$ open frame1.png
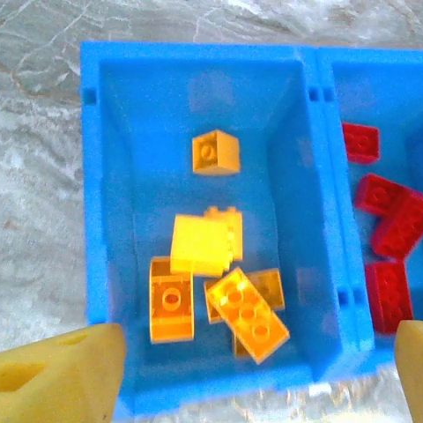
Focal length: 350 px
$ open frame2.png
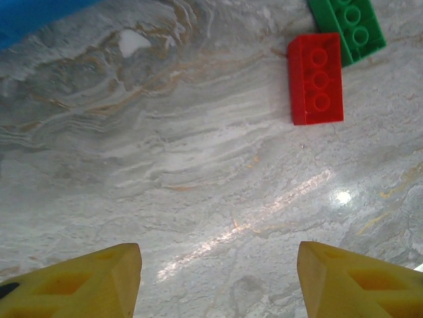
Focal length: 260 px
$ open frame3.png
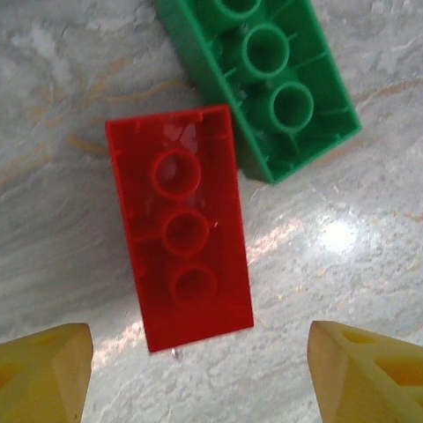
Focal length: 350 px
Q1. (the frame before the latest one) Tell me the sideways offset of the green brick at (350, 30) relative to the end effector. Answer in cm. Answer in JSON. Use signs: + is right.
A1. {"right_cm": 9.8}

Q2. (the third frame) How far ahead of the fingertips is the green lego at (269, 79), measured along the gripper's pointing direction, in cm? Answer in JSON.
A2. {"answer_cm": 3.2}

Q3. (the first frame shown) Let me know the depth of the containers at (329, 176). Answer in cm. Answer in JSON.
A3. {"answer_cm": 22.3}

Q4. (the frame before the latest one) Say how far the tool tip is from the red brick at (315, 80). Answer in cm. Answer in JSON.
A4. {"answer_cm": 15.5}

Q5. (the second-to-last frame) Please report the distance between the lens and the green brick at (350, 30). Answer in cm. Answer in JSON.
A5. {"answer_cm": 19.1}

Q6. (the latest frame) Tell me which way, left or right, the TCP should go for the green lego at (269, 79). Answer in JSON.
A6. {"answer": "right"}

